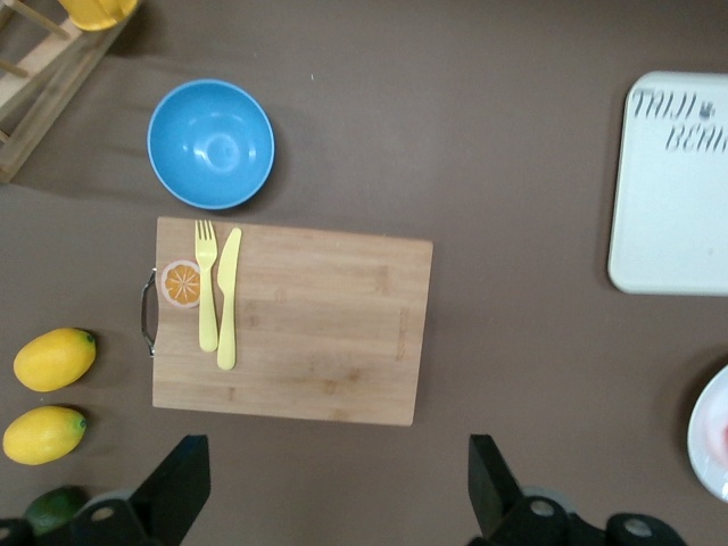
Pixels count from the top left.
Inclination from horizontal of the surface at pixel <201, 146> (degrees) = 18
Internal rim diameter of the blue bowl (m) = 0.125
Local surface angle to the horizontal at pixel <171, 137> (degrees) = 50
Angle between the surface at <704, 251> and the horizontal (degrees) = 0
